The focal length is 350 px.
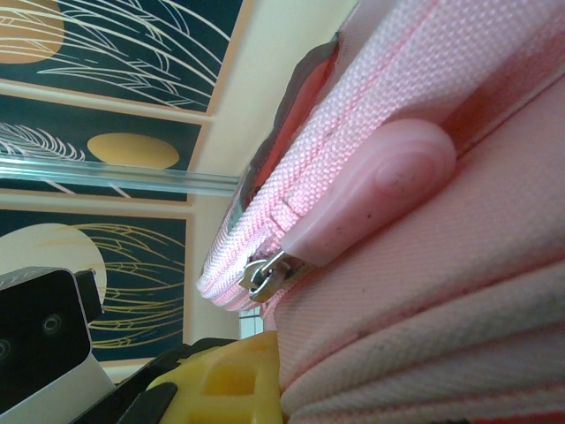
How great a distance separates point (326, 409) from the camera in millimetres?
63

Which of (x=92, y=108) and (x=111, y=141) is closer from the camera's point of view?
(x=92, y=108)

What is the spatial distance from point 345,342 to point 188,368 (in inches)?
1.34

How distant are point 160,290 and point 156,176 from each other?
26.2cm

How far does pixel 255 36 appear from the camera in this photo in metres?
0.446

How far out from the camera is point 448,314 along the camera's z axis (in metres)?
0.055

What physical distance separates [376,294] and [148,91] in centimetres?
57.2

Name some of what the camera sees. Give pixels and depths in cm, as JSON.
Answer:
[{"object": "zipper slider", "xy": [265, 276], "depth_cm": 7.9}]

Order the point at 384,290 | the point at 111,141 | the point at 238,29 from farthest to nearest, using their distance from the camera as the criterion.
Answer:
the point at 111,141 → the point at 238,29 → the point at 384,290

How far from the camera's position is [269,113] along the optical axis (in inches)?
23.71

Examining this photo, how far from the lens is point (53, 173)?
0.739 m

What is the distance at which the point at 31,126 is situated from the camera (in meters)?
0.617

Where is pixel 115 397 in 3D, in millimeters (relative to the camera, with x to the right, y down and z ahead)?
(-70, 77, 146)

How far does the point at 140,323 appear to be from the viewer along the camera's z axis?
73.6 cm

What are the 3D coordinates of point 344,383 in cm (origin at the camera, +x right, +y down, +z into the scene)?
(1.1, 3.0, 6.2)

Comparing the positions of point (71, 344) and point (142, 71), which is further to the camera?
point (142, 71)

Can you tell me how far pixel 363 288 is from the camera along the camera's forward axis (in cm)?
6.7

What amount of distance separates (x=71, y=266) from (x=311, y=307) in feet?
2.600
